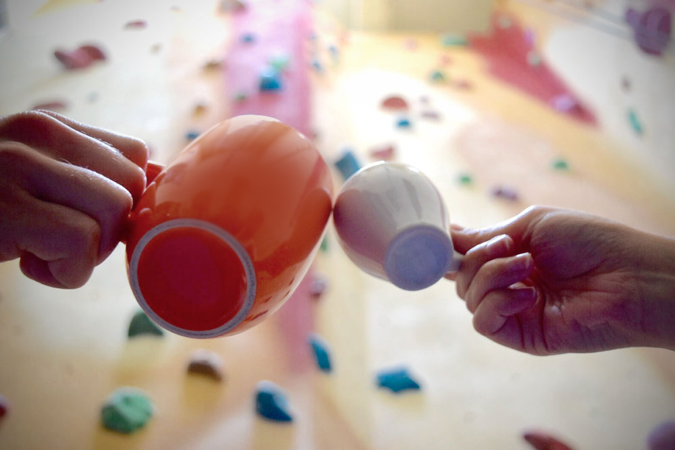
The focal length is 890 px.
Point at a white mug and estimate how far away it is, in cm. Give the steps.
Location: (396, 225)
Edge pixels: (354, 174), (439, 278)
Size in the image = sqrt((439 - 354)^2 + (278 - 174)^2) = 134 px
Actual size: about 6.4 cm
Distance from the camera = focal length * actual size / size in the image = 890 * 6.4 / 134 = 42.5 cm
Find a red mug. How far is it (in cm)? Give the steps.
Location: (227, 227)
Edge pixels: (156, 322), (298, 133)
Size in the image = sqrt((298 - 156)^2 + (322 - 133)^2) = 236 px
Actual size: about 10.7 cm
Distance from the camera = focal length * actual size / size in the image = 890 * 10.7 / 236 = 40.4 cm
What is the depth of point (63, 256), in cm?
40.9
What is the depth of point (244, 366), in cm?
55.7
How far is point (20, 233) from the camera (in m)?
0.403
